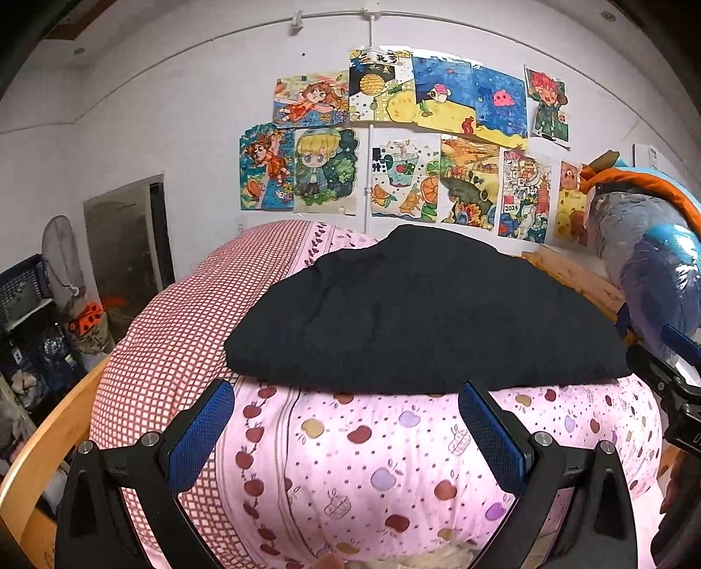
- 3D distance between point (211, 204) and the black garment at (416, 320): 118 centimetres.
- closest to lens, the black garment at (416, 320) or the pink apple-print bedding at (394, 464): The pink apple-print bedding.
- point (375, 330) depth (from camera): 23 centimetres.
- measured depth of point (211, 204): 107 centimetres.
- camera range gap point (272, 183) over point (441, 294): 76 centimetres.
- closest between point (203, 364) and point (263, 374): Point (263, 374).
